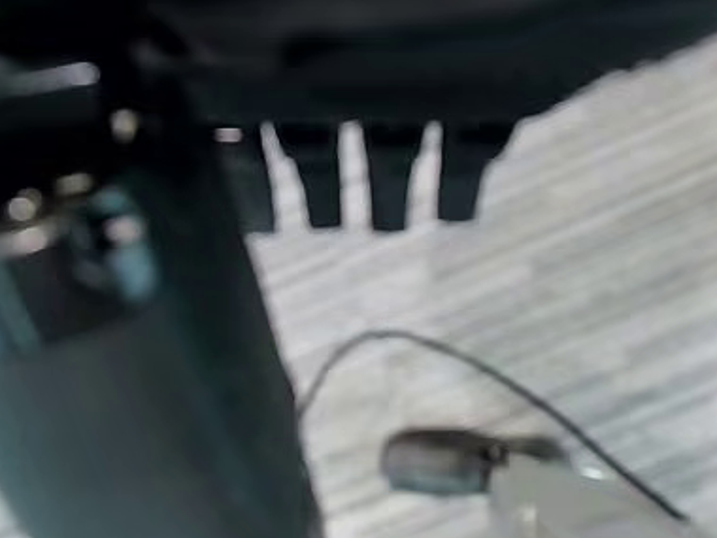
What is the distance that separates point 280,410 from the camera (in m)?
0.088

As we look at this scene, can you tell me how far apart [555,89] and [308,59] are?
0.103ft

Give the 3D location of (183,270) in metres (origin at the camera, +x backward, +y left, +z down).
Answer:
(-0.068, 0.020, 0.000)

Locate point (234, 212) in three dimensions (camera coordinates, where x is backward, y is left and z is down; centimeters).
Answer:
(-7.8, 1.7, -0.8)

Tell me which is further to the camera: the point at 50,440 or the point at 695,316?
the point at 695,316

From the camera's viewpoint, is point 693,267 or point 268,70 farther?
point 693,267

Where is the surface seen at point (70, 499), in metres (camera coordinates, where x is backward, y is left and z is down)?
(-0.072, 0.034, 0.027)

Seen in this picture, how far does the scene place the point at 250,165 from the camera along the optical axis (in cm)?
12.6

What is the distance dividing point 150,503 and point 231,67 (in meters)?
0.054

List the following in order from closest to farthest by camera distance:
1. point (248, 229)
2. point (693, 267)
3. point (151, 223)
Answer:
1. point (151, 223)
2. point (248, 229)
3. point (693, 267)

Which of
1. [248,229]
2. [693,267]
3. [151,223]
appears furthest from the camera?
[693,267]

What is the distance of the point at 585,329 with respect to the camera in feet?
2.020

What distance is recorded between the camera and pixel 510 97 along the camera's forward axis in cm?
7.2

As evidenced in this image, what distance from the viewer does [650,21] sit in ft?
0.189

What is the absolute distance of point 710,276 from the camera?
1.949 ft

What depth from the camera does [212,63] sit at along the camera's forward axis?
0.063 meters

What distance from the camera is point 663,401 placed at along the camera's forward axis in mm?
617

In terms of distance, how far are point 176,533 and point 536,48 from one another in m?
0.075

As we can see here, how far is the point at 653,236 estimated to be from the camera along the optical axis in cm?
59.5

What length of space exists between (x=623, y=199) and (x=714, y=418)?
0.853 ft

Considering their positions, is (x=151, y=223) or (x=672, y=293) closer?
(x=151, y=223)

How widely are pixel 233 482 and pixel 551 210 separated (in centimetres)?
57.6
